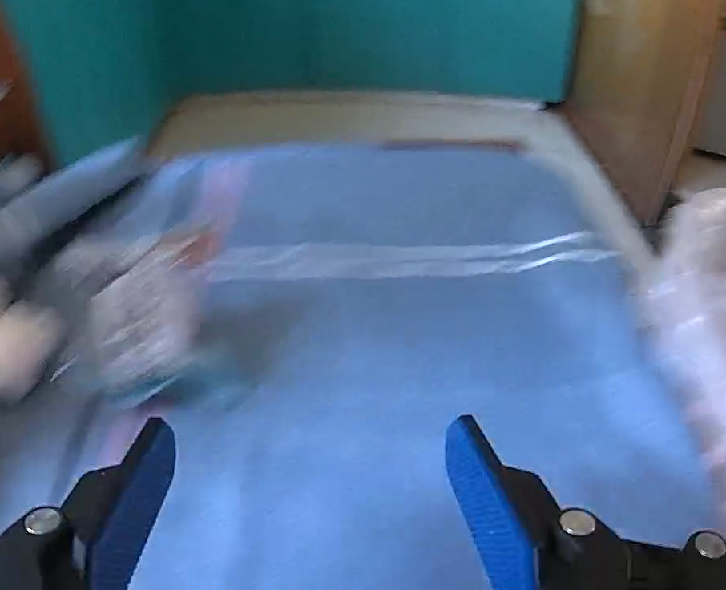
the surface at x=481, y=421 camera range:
20 cm
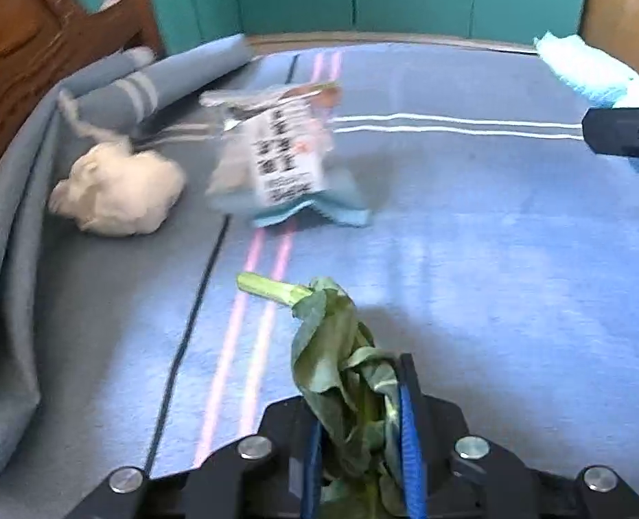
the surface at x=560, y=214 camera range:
19 cm
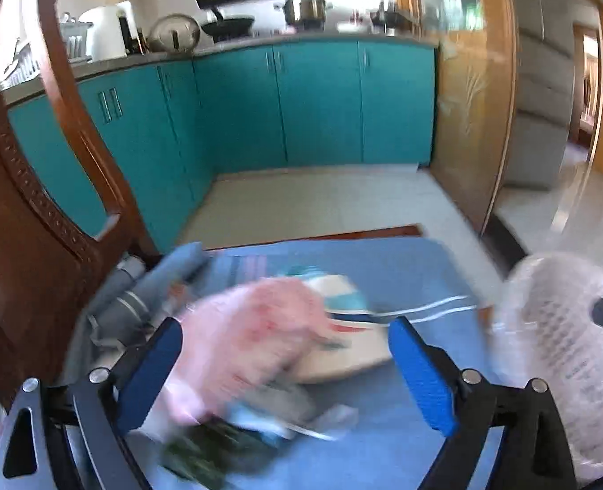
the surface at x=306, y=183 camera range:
141 cm
